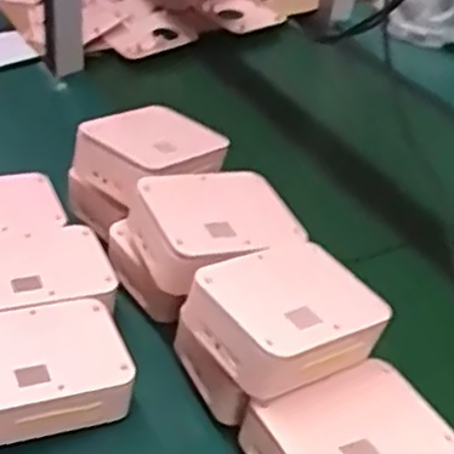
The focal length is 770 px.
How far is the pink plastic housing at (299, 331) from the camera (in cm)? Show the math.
Opposite edges: (205, 348), (363, 282)
Physical span ≈ 12.6 cm
Apparent span = √((363 − 205)² + (348 − 282)²) = 171 px
Depth = focal length × physical span / apparent span = 770 × 12.6 / 171 = 56.7 cm
